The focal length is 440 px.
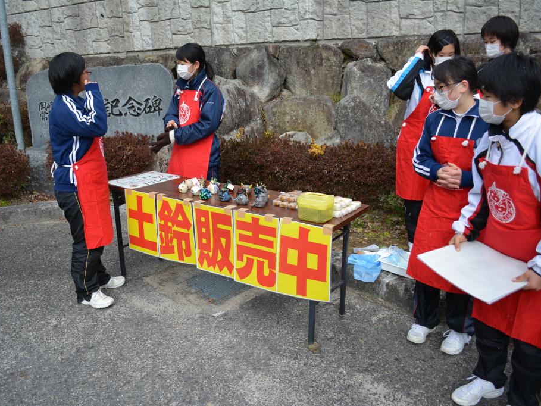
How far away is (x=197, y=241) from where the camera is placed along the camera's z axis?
148 inches

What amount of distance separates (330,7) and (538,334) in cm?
817

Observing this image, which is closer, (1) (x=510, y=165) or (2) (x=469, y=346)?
(1) (x=510, y=165)

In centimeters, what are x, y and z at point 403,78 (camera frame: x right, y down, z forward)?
(113, -106, 381)

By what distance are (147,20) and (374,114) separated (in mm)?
7007

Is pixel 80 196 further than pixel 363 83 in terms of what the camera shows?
No

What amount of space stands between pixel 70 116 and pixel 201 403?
2.40 m

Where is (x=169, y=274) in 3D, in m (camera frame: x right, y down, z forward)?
(-1.06, 0.75, 4.62)

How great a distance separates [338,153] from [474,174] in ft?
9.56

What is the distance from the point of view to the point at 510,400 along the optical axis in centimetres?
257

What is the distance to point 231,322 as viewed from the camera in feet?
12.1

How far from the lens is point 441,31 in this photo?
143 inches

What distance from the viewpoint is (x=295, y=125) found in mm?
8617

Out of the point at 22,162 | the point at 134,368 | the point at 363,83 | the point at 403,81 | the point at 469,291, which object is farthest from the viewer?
the point at 363,83

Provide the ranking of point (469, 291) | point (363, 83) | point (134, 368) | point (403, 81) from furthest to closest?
1. point (363, 83)
2. point (403, 81)
3. point (134, 368)
4. point (469, 291)

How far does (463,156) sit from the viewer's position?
3.01 metres

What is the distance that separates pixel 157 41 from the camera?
11.3 metres

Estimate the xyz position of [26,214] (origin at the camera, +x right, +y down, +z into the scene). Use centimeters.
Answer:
(-343, 15, 613)

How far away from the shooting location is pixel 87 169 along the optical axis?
371cm

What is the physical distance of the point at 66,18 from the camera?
41.7ft

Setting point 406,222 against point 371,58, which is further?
point 371,58

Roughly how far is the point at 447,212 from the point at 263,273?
1402mm

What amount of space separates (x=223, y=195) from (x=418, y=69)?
1967 millimetres
